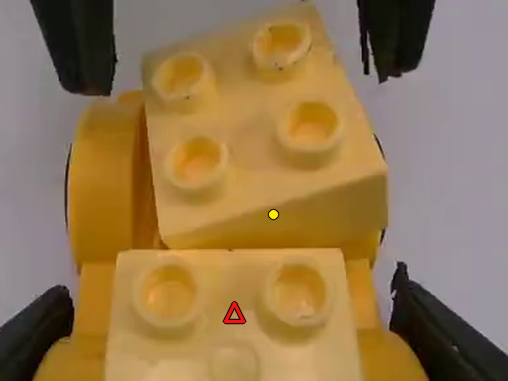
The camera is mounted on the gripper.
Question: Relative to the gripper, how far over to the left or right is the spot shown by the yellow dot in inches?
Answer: 0.2 inches to the right

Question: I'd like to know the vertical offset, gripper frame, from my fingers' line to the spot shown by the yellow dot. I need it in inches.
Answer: 1.2 inches up

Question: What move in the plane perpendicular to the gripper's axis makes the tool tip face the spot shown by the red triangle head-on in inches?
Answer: 0.0 inches to the left; 0.9 inches up

